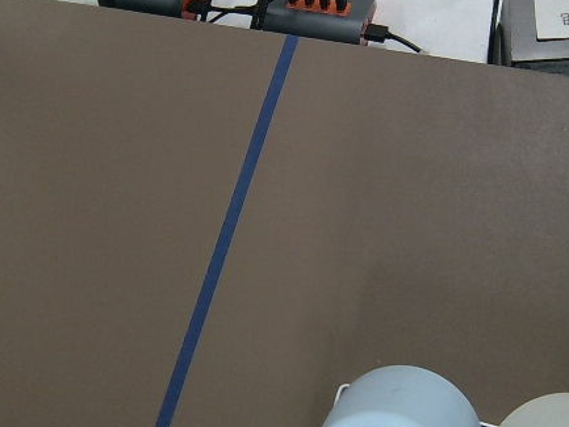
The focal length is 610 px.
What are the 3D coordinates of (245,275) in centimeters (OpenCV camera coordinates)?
(-2.7, 4.2, 41.2)

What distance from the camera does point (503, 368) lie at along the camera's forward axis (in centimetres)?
35.4

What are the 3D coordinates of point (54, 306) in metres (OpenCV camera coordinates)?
(-0.163, 0.067, 0.441)

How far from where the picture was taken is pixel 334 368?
0.38 metres

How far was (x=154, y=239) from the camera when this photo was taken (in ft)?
1.43

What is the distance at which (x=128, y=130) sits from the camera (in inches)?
18.41

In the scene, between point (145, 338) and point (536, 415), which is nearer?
point (536, 415)

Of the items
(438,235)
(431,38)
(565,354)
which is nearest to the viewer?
(565,354)

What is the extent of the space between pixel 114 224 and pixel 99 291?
4.9 centimetres

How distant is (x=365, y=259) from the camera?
394 mm

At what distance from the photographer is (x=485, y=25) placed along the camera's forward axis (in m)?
0.53

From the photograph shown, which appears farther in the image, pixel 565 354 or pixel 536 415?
pixel 565 354

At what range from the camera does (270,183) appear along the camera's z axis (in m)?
0.43

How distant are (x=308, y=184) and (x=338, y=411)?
20.6 cm

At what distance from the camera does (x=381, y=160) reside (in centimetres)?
41.0

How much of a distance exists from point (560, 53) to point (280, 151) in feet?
0.71

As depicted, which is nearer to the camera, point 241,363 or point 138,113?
point 241,363

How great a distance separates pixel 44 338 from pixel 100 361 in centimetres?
4.8

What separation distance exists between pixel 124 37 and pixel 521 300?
35.6 centimetres

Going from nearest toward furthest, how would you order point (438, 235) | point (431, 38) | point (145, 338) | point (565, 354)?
point (565, 354) < point (438, 235) < point (145, 338) < point (431, 38)

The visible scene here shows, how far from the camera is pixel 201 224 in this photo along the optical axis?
0.43 m

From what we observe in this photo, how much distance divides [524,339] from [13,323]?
0.35 meters

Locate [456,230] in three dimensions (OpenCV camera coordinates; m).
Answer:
(0.111, 0.011, 0.384)
